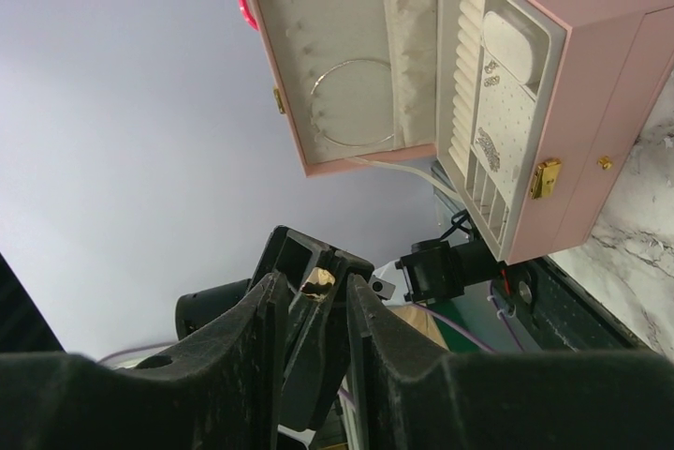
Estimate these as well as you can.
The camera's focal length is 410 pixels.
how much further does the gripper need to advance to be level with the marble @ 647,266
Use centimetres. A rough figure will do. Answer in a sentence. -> The forward distance from the fingertips along the gripper's axis to the marble @ 647,266 is 10 cm.
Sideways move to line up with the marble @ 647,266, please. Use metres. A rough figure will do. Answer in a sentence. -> The side offset from the fingertips to the marble @ 647,266 works out to 0.25 m to the right.
